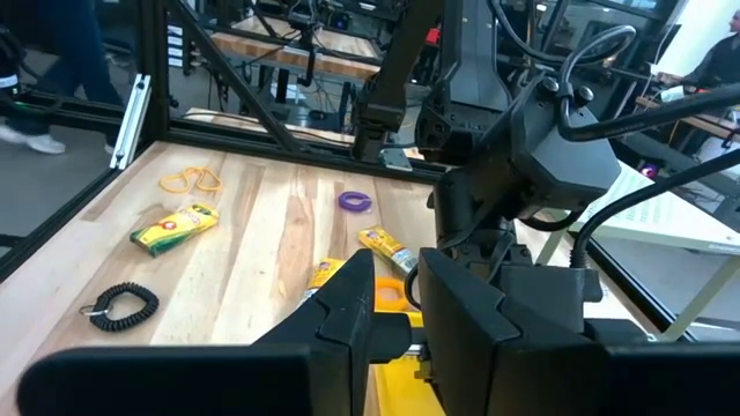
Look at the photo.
How far is pixel 386,259 from where the picture was taken? Report lengths in centimeters. No need to be exact.
About 47 centimeters from the camera.
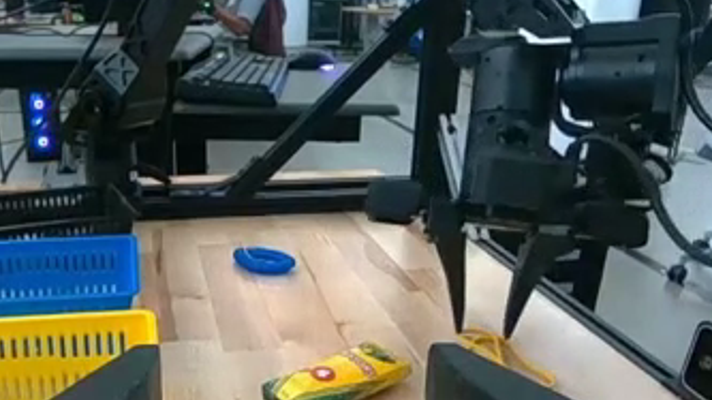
How far is pixel 315,392 from where the picture was taken? Report lengths in centimeters. No need to be exact.
About 39 centimeters from the camera.
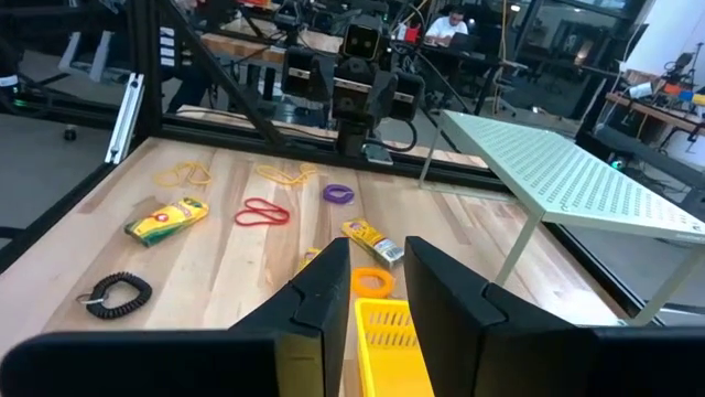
How far is pixel 494,183 from where the picture was taken? Report lengths in centimeters. No need to be exact.
About 75 centimeters from the camera.
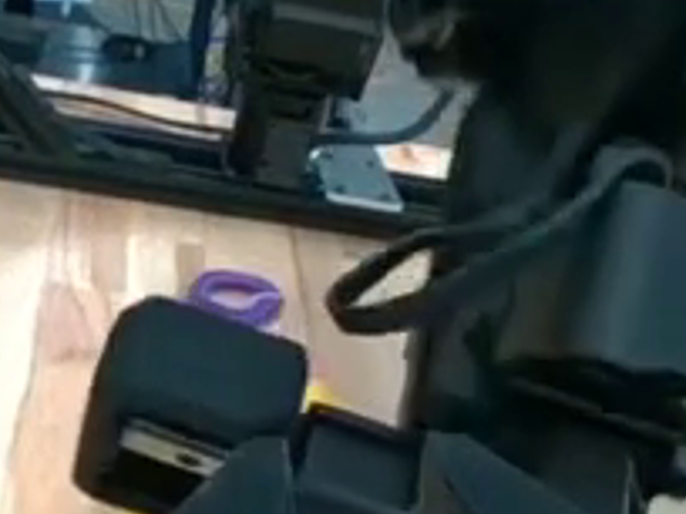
How far is pixel 35,92 from where the picture was taken? Report lengths in centimeters. No need to be exact.
About 66 centimeters from the camera.
